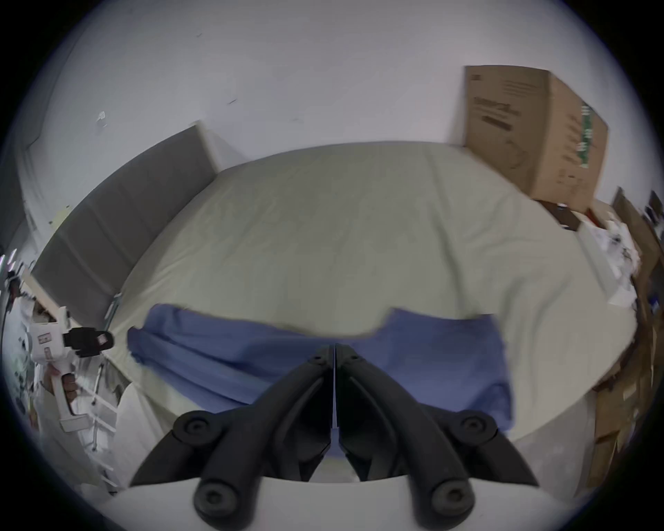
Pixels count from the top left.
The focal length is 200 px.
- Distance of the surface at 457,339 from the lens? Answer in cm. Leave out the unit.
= 24.5
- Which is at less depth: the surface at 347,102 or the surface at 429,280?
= surface at 429,280
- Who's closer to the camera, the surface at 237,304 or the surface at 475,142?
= surface at 237,304
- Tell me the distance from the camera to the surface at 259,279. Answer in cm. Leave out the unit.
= 40.5
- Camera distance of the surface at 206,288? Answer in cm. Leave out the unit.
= 40.7
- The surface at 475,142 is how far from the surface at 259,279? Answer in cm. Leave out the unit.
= 123.7
